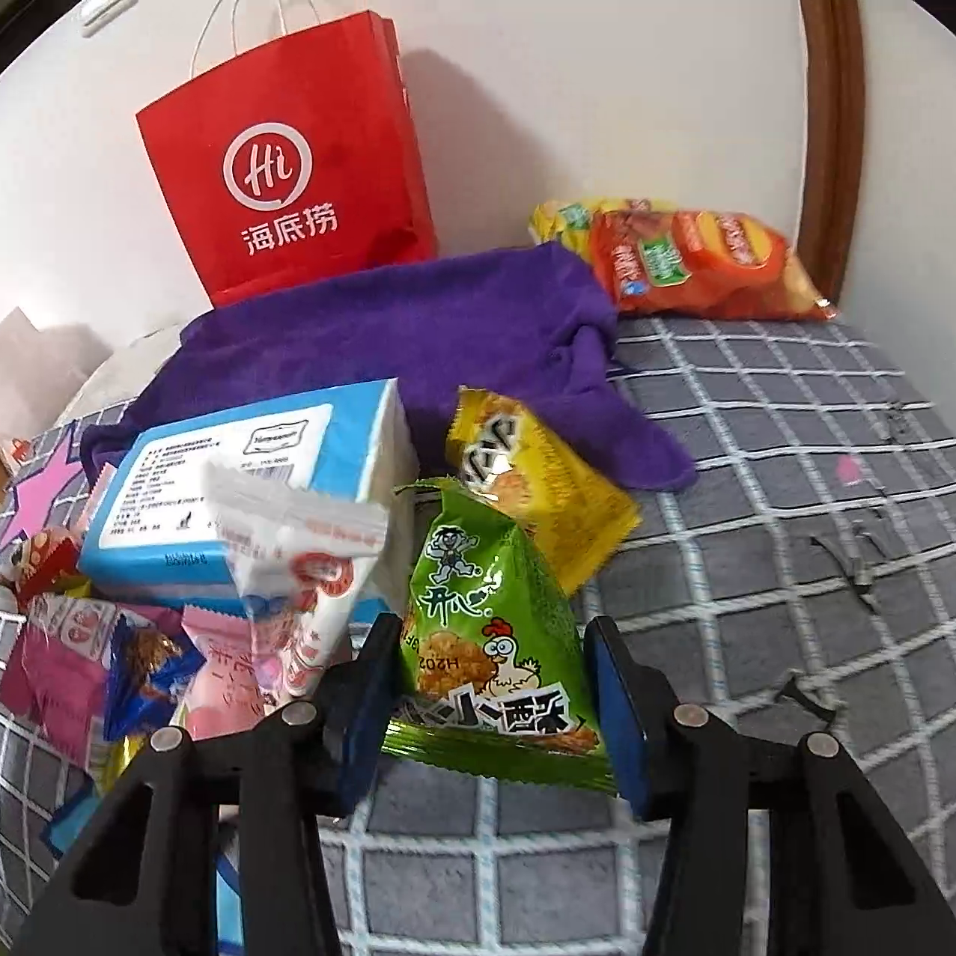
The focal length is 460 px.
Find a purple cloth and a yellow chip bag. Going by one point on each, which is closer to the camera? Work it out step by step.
Purple cloth: pixel (513, 323), depth ≈ 30.6 cm
Yellow chip bag: pixel (508, 457), depth ≈ 16.6 cm
Compare the depths: 16.6 < 30.6
Closer to the camera: yellow chip bag
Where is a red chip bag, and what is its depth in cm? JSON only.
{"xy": [692, 261], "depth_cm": 28.0}
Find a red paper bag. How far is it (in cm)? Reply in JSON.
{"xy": [284, 156], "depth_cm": 26.3}
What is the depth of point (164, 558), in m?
0.141
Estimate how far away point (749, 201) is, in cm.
40.1
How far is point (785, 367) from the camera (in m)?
0.258
